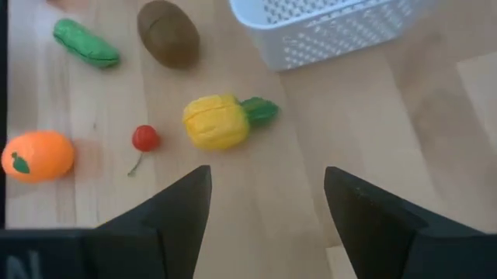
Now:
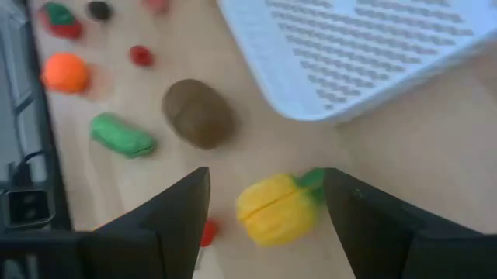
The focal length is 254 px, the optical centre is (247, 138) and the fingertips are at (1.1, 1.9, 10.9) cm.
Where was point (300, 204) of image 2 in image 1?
[235, 116]
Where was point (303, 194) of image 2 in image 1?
[240, 110]
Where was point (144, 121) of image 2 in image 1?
[111, 37]
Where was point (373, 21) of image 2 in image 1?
out of view
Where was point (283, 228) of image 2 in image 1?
[217, 129]
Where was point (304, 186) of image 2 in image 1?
[241, 105]
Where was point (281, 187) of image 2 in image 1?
[223, 101]
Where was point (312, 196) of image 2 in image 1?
[247, 113]
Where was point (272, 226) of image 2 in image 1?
[209, 127]
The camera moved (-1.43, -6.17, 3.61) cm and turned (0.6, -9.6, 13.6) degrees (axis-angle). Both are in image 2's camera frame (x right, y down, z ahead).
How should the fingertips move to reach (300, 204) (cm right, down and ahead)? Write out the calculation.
In image 1: (235, 116)
Lens distortion: small
Corrected for the turn = (235, 116) rotated by (-0.6, 9.6, -13.6) degrees = (273, 117)
Shift in y = 117 - 204 = -87 px
Pixels from centre = 117 - 138 = -21 px
Depth = (focal length * move down - pixels from centre * move ahead) / shift = (254 * (-6.17) - (-21) * 3.61) / (-87) = (-1567.18 - (-75.81)) / (-87) = -1491.37 / (-87) = 17.1 cm
Right of the camera = (x - centre x) * depth / focal length = (300 - 247) * 17.1 / 254 = 3.6 cm
Down from the camera = (y - centre y) * depth / focal length = (204 - 138) * 17.1 / 254 = 4.4 cm
From the fingertips = (right, down, depth) - fingertips = (3.6, 4.4, 17.1) - (1.1, 1.9, 10.9) = (2.5, 2.5, 6.2) cm
Between the fingers? no
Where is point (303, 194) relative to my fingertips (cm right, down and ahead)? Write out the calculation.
In image 1: (240, 110)
Lens distortion: small
Corrected for the turn = (240, 110) rotated by (-0.6, 9.6, -13.6) degrees = (276, 110)
Shift in y = 110 - 194 = -84 px
Pixels from centre = 110 - 138 = -28 px
Depth = (focal length * move down - pixels from centre * move ahead) / shift = (254 * (-6.17) - (-28) * 3.61) / (-84) = (-1567.18 - (-101.08)) / (-84) = -1466.1 / (-84) = 17.5 cm
Right of the camera = (x - centre x) * depth / focal length = (303 - 247) * 17.5 / 254 = 3.9 cm
Down from the camera = (y - centre y) * depth / focal length = (194 - 138) * 17.5 / 254 = 3.9 cm
From the fingertips = (right, down, depth) - fingertips = (3.9, 3.9, 17.5) - (1.1, 1.9, 10.9) = (2.8, 2.0, 6.6) cm
Between the fingers? no
